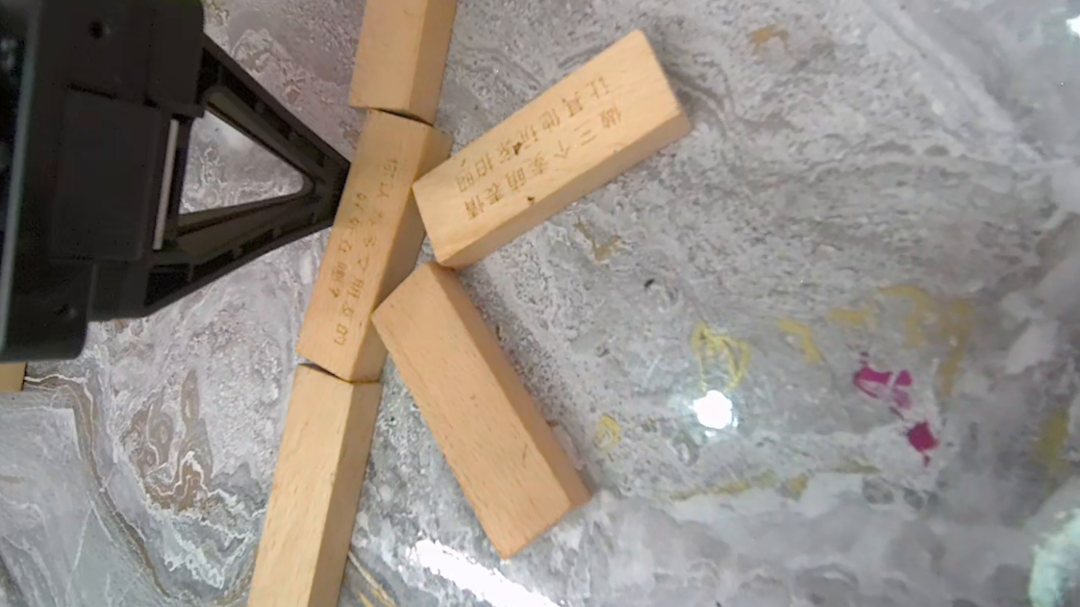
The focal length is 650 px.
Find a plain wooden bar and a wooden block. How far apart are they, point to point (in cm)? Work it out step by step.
Plain wooden bar: pixel (377, 236), depth ~ 19.4 cm
Wooden block: pixel (498, 443), depth ~ 17.0 cm
Gap in the image plane ~ 6.4 cm
Depth gap = 19.4 - 17.0 = 2.4 cm
Straight-line distance = sqrt(gap in the image plane**2 + depth gap**2) = sqrt(6.4**2 + 2.4**2) = 6.8 cm
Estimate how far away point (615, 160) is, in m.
0.164
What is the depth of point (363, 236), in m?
0.197
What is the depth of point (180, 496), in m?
0.245
